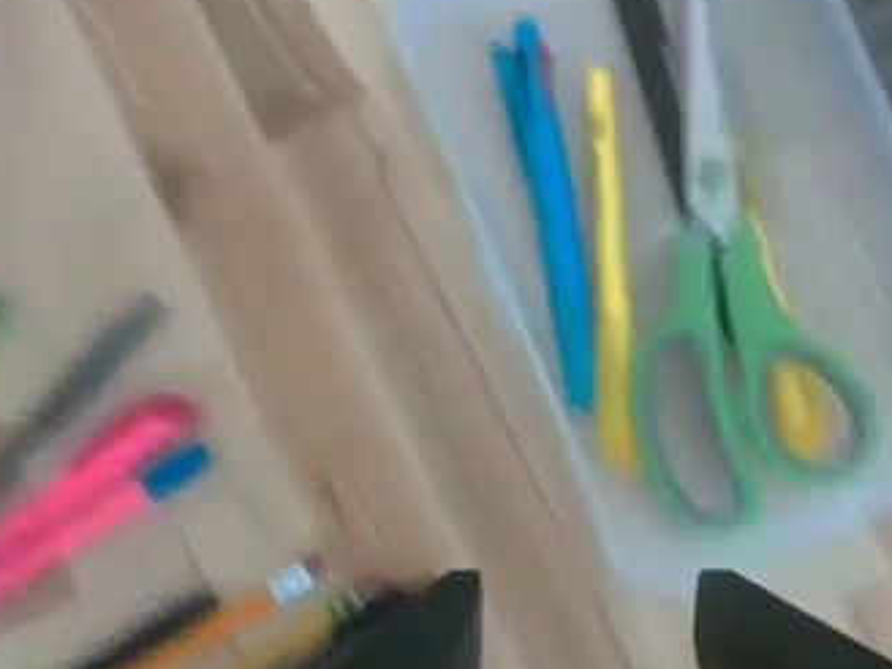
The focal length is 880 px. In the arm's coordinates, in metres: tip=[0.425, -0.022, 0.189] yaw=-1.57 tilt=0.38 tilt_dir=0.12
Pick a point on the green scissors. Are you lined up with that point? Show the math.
Green scissors: at (727, 327)
Spot straight below the gripper: (568, 519)
Gap right in the picture ≈ 0.053 m
Gap up in the picture ≈ 0.065 m
Picture right, in the arm's axes = (cos(yaw), sin(yaw)) = (cos(-1.57), sin(-1.57)) = (0.001, -1.000)
Picture up, in the arm's axes = (-sin(yaw), cos(yaw)) = (1.000, 0.001)
Move = gap right × picture right + gap up × picture up = 0.053 × (0.001, -1.000) + 0.065 × (1.000, 0.001) = (0.065, -0.053) m
Goal = tip + move = (0.425, -0.022) + (0.065, -0.053) = (0.490, -0.075) m
Length of the move = √(0.065² + (-0.053)²) = 0.084 m
Lined up (within 0.02 m)? 0.084 ≥ 0.02, so no
